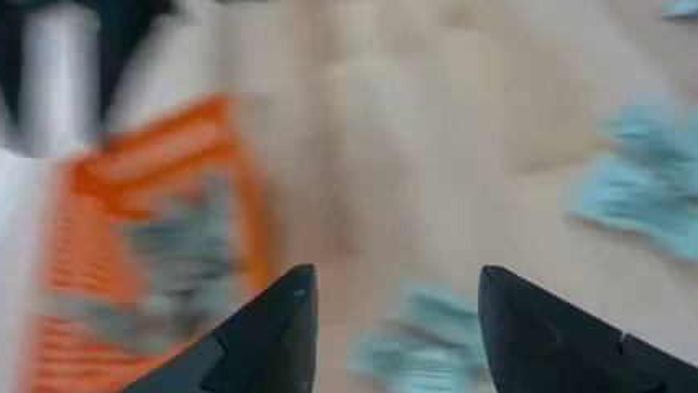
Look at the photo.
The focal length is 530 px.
Operator: Which has the larger distance to the camera, pixel 459,161 or pixel 490,311? Reply in plain English.
Robot: Pixel 459,161, I'd say.
Operator: Which has the larger distance to the camera, pixel 125,58 or pixel 112,171? Reply in plain English.
Robot: Pixel 112,171, I'd say.
Operator: Which has the larger distance to the camera, pixel 284,60 or pixel 608,122? Reply in plain English.
Robot: Pixel 284,60, I'd say.
Operator: What depth does the camera see pixel 636,94 at? Reply in plain English.
Robot: Close to 274 mm.
Operator: Compute the norm of the vector from pixel 490,311 to pixel 284,60. Reply in plain English.
Robot: Close to 326 mm.
Operator: Compute the norm of the vector from pixel 125,58 to pixel 636,94. Reply in plain English.
Robot: Around 249 mm.
